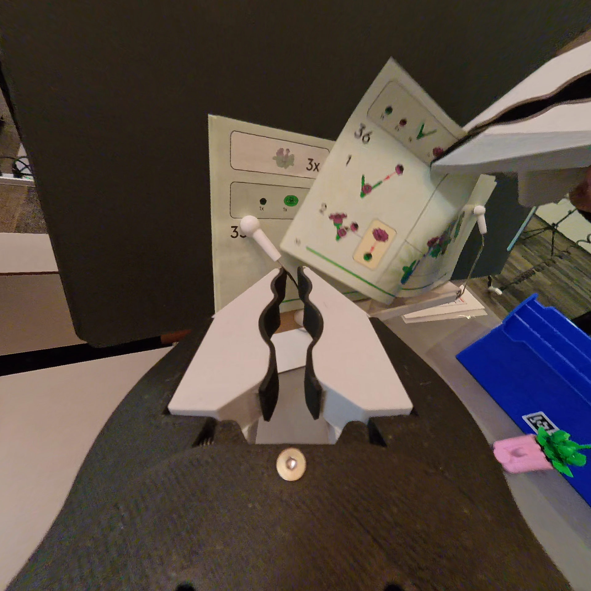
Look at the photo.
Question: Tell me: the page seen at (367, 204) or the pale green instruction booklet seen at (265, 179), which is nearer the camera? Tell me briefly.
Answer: The pale green instruction booklet, I think.

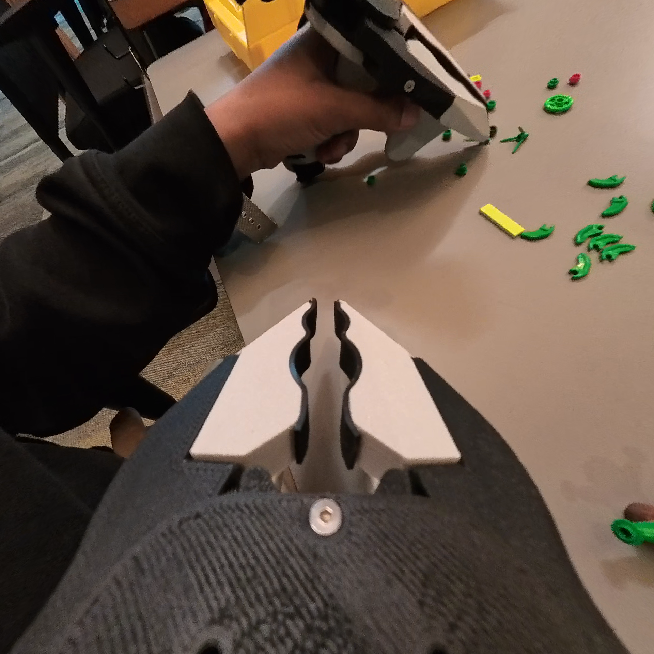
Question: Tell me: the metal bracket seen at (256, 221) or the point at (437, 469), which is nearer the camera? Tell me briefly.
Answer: The point at (437, 469), I think.

